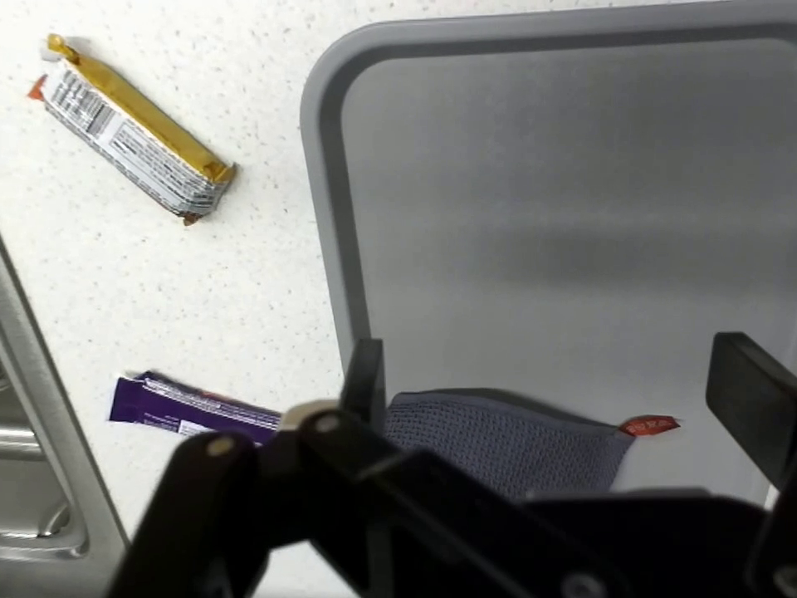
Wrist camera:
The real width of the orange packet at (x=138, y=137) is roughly 4.3 centimetres.
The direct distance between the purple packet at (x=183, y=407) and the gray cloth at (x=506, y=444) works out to 24.6 centimetres.
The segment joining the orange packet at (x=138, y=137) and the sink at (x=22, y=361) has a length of 24.4 centimetres.
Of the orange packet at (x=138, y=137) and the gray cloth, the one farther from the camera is the gray cloth.
